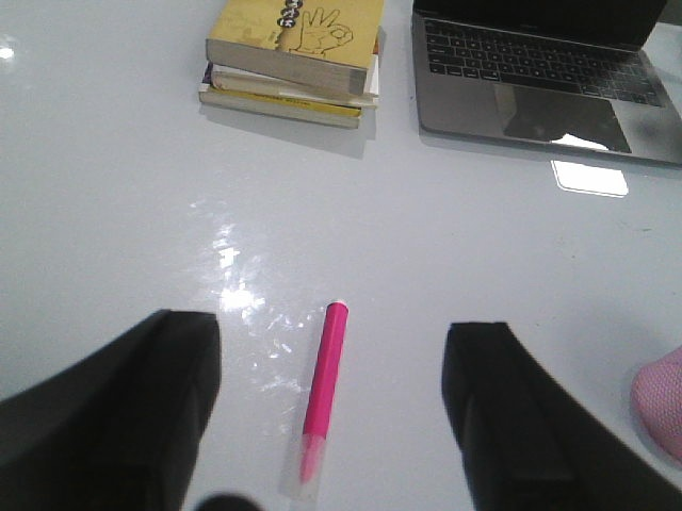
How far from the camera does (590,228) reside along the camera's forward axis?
47.8 centimetres

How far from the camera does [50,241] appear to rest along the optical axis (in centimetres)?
38.6

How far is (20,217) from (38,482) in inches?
15.35

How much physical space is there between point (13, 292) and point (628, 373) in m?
0.443

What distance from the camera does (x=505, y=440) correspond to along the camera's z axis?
0.078 metres

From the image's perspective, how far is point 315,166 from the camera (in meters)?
0.473

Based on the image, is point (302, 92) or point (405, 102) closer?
point (302, 92)

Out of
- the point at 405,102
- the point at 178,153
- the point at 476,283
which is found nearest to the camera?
the point at 476,283

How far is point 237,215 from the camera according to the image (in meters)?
0.426

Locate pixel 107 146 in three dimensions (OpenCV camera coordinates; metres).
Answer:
(-0.200, -0.073, 0.449)

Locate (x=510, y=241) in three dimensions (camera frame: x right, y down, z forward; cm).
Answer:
(14.7, 0.8, 45.4)

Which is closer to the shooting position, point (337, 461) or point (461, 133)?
point (337, 461)

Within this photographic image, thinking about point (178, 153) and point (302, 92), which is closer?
point (178, 153)

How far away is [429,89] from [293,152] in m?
0.173

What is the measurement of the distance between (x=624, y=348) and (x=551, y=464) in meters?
0.389

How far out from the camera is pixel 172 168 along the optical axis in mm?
445

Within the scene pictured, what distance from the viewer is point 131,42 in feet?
1.760

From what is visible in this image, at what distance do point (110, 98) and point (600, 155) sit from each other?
483 millimetres

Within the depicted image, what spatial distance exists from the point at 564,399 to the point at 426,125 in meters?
0.454

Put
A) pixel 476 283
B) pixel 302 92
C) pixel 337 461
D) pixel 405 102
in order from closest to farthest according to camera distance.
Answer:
pixel 337 461
pixel 476 283
pixel 302 92
pixel 405 102

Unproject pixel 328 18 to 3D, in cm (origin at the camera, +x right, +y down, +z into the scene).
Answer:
(-1.2, -20.2, 49.7)

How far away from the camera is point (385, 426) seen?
13.47 inches

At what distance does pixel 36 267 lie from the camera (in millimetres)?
371
